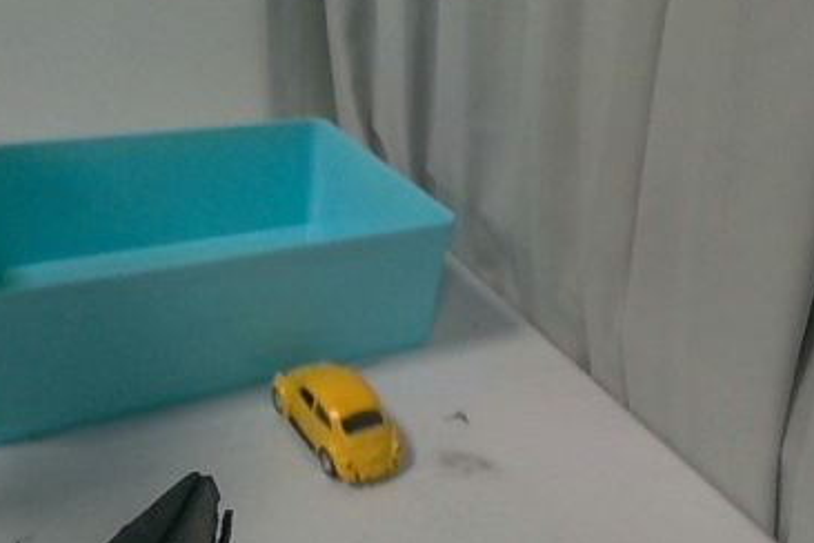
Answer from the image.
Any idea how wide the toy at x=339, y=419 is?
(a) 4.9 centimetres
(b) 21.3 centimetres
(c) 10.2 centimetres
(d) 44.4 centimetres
a
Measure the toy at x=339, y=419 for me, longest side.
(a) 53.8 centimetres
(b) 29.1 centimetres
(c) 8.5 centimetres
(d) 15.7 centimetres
c
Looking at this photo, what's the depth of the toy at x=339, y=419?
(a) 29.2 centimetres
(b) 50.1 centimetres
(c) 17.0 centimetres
b
